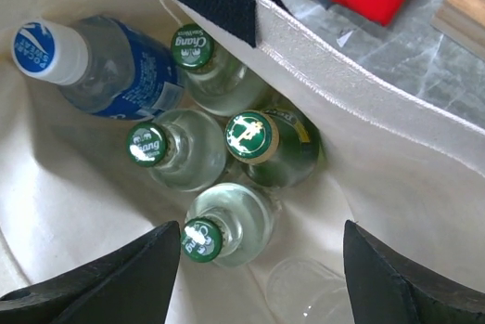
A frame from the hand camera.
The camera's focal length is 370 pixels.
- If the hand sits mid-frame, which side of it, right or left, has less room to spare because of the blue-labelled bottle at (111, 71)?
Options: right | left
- left
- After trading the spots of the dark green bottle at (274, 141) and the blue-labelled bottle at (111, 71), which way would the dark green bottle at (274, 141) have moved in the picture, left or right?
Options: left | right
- left
